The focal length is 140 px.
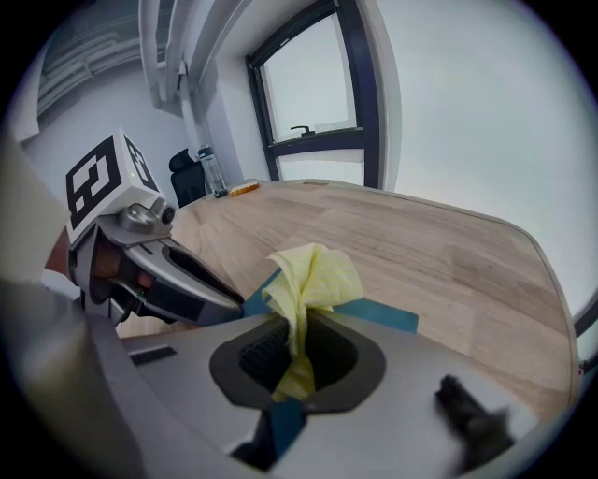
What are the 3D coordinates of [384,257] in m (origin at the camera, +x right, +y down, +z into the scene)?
(0.103, 0.023, 0.161)

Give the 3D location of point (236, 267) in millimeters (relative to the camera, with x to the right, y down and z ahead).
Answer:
(-94, 40, 192)

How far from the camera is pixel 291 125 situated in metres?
0.888

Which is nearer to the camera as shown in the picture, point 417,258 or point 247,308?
point 247,308

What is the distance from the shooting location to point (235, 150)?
0.945m

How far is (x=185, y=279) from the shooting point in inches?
3.41

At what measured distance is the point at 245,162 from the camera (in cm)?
103.4

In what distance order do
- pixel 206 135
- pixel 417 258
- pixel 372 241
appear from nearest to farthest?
pixel 417 258 → pixel 372 241 → pixel 206 135

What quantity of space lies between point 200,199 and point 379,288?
95.0cm

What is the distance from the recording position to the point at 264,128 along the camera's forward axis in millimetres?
982

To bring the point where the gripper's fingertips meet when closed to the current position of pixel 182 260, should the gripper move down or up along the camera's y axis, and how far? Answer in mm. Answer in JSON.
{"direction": "up", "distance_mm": 31}

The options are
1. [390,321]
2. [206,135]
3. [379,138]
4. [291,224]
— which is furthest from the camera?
[206,135]

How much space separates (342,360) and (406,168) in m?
0.803

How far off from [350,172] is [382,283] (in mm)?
789

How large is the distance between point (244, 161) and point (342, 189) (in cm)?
98.8

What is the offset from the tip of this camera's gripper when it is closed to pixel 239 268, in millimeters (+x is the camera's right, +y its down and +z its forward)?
(-82, -12, 83)

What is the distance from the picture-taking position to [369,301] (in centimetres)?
11.1

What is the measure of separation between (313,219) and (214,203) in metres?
0.498

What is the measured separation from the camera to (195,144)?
3.720 ft

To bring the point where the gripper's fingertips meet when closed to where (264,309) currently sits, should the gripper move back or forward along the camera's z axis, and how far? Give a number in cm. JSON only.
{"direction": "forward", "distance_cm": 2.6}

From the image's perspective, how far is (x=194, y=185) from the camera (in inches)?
45.97

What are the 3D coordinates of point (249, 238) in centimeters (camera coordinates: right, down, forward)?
(-9.6, -0.2, 25.2)

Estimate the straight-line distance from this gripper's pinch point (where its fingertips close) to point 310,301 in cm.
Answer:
1.7

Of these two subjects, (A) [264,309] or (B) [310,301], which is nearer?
(B) [310,301]

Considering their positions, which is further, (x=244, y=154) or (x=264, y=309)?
(x=244, y=154)

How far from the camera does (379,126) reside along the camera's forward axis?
0.464 meters

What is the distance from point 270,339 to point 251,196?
508 millimetres
